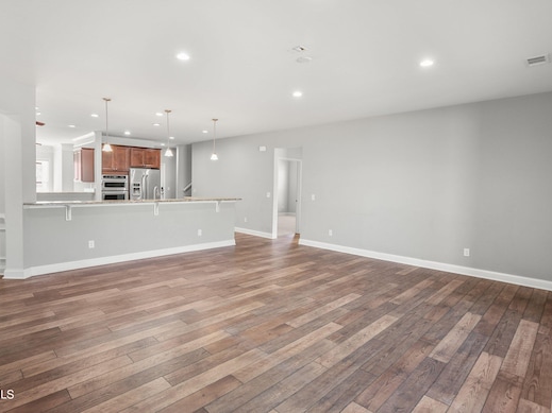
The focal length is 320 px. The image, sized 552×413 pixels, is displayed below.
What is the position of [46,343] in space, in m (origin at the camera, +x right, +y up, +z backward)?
(-1.84, -1.10, -2.56)

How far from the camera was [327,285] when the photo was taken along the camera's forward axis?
4.23 m

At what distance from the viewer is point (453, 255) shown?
4976 mm

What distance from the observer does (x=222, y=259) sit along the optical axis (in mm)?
5559

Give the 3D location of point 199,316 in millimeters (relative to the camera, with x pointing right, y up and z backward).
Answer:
(-757, -1093, -3144)

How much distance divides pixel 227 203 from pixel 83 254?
2.86 metres

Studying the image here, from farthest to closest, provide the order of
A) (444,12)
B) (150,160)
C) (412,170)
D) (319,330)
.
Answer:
1. (150,160)
2. (412,170)
3. (319,330)
4. (444,12)

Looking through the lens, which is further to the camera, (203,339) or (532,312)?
(532,312)

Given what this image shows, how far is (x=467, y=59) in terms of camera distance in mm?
3192

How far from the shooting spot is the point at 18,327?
9.26 feet

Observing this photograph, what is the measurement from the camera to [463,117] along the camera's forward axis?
480cm

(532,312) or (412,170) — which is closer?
(532,312)

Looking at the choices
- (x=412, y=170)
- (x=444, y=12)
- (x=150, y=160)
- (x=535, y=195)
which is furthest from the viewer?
(x=150, y=160)

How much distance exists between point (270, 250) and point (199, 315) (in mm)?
3347

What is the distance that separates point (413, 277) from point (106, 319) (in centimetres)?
399

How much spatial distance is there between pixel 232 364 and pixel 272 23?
2670 mm

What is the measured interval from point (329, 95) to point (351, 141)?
1.86 metres

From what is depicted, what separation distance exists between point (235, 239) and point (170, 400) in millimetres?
5672

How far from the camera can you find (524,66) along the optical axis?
10.9 feet

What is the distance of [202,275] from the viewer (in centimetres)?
456

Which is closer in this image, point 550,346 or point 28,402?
point 28,402

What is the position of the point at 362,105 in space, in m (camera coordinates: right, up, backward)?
(1.37, 1.61, -5.03)

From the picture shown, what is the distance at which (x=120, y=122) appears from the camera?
690 cm
